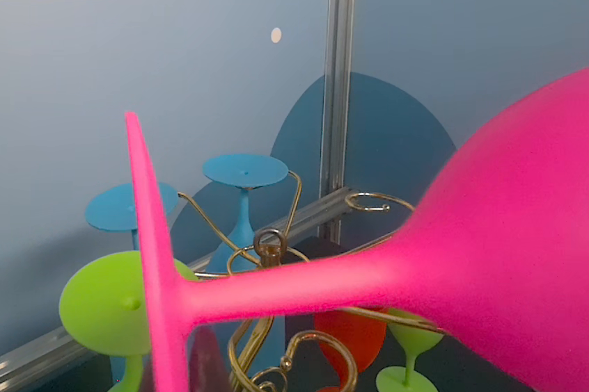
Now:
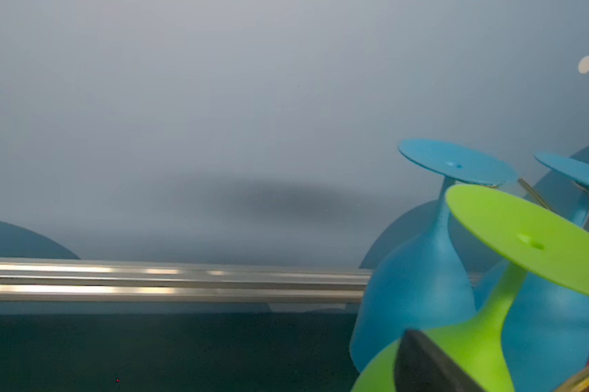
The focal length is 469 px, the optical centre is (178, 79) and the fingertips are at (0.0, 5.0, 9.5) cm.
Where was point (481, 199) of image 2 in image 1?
[89, 282]
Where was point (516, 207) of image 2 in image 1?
[127, 267]
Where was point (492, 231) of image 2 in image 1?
[89, 312]
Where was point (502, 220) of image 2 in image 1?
[105, 292]
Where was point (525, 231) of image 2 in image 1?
[129, 292]
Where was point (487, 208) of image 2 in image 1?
[87, 291]
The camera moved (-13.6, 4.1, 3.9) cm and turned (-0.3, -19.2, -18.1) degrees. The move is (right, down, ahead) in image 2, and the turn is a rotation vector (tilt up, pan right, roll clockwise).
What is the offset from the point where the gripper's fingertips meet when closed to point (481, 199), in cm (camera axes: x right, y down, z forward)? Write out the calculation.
In image 1: (89, 282)
Lens distortion: small
Without the rotation = (89, 282) rotated by (0.3, 19.2, 18.1) degrees = (188, 261)
Disparity in x = 188 − 481 = -293 px
Pixels from centre = 188 − 178 = 10 px
Depth = (focal length × move right − pixels from centre × move ahead) ÷ disparity = (469 × (-13.6) − 10 × 3.9) ÷ (-293) = (-6378.4 − 39) ÷ (-293) = -6417.4 ÷ (-293) = 21.9 cm
Right of the camera ≈ 14.2 cm
Down from the camera ≈ 5.2 cm
Offset = (right, down, depth) − fingertips = (14.2, 5.2, 21.9) − (0.0, 5.0, 9.5) = (14.2, 0.2, 12.4) cm
Between the fingers? no
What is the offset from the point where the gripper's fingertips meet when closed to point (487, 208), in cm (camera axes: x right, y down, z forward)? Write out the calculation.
In image 1: (87, 291)
Lens distortion: small
Without the rotation = (87, 291) rotated by (0.3, 19.2, 18.1) degrees = (184, 269)
Disparity in x = 184 − 487 = -303 px
Pixels from centre = 184 − 178 = 6 px
Depth = (focal length × move right − pixels from centre × move ahead) ÷ disparity = (469 × (-13.6) − 6 × 3.9) ÷ (-303) = (-6378.4 − 23.4) ÷ (-303) = -6401.8 ÷ (-303) = 21.1 cm
Right of the camera ≈ 13.9 cm
Down from the camera ≈ 5.4 cm
Offset = (right, down, depth) − fingertips = (13.9, 5.4, 21.1) − (0.0, 5.0, 9.5) = (13.9, 0.4, 11.6) cm
Between the fingers? no
